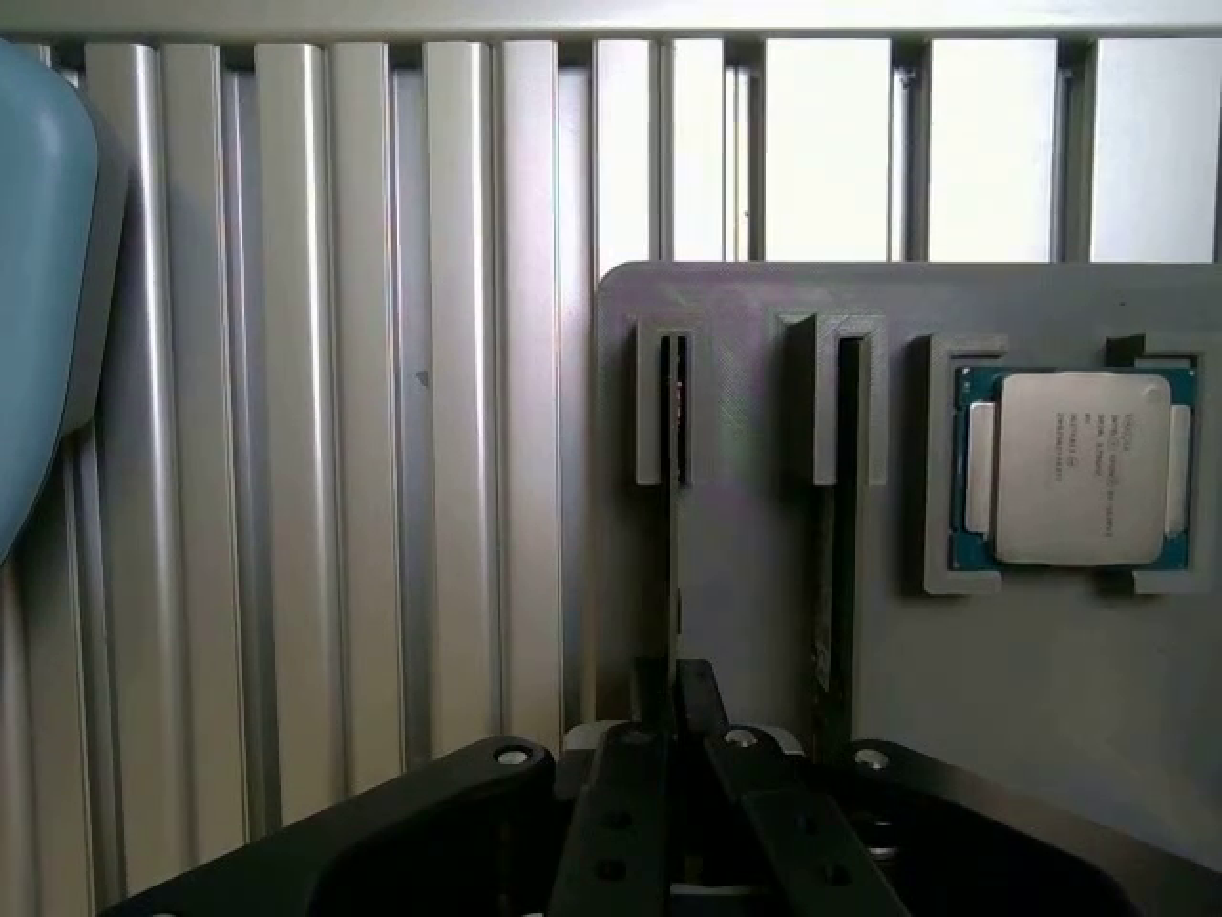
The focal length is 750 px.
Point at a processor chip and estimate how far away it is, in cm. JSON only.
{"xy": [1081, 469], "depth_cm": 16.2}
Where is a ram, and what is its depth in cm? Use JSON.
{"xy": [673, 503], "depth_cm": 15.5}
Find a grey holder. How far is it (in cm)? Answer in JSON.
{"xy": [745, 574], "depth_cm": 17.8}
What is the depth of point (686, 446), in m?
0.154
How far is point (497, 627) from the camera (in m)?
0.188
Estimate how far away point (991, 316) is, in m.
0.173
